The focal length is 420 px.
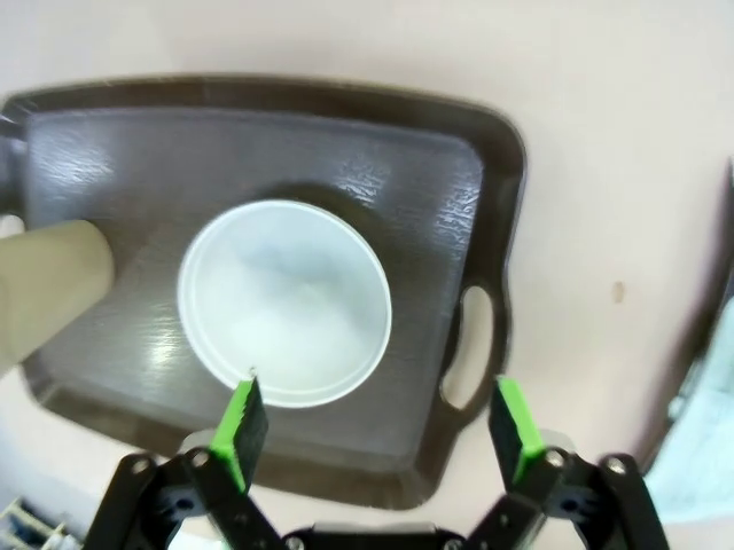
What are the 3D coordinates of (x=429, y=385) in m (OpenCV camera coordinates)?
(0.039, 0.070, 0.280)

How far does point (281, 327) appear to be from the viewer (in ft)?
0.842

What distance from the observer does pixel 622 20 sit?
0.631ft

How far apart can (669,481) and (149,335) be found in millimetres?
472

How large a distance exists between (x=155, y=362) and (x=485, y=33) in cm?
32.8

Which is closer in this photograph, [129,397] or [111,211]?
[111,211]

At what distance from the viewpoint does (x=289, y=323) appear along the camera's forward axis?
0.258 m

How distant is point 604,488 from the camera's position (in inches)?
3.35

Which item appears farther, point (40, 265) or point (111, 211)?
point (111, 211)

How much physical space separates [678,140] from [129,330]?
42.4 centimetres

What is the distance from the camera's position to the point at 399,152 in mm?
233

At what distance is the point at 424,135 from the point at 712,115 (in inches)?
8.32

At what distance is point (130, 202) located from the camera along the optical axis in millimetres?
254

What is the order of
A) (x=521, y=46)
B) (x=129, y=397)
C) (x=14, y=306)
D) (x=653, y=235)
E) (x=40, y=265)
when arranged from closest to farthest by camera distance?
(x=14, y=306) < (x=40, y=265) < (x=521, y=46) < (x=653, y=235) < (x=129, y=397)

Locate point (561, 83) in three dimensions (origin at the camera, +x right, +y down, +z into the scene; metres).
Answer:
(0.113, -0.120, 0.212)

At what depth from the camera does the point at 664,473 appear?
28.3cm

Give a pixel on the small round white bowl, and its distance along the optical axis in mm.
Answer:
[284, 300], 257 mm

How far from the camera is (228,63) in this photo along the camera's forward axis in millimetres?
223
